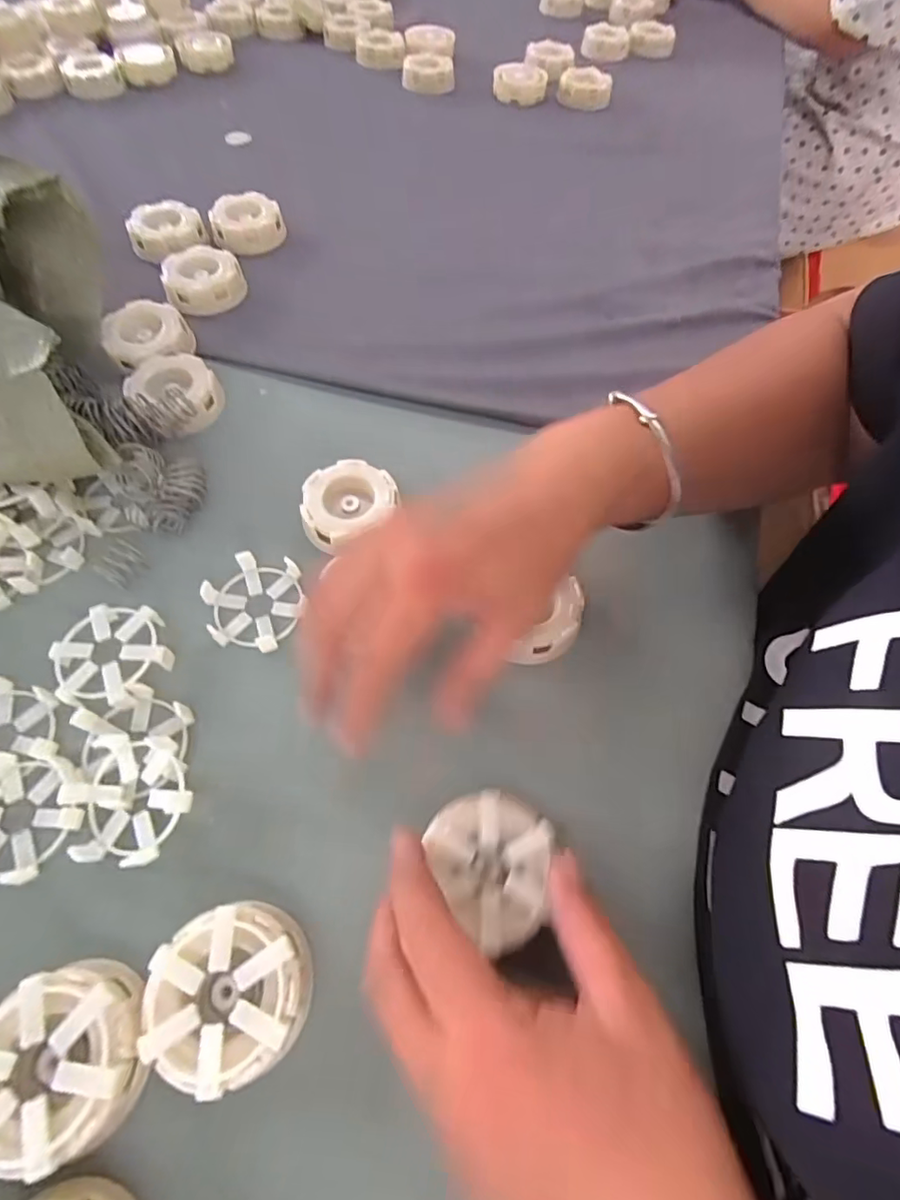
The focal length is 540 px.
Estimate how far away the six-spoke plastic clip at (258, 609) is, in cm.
31.4
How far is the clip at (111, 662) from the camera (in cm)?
29.1
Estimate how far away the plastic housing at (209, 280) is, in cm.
44.3
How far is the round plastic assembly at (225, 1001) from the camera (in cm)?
22.2
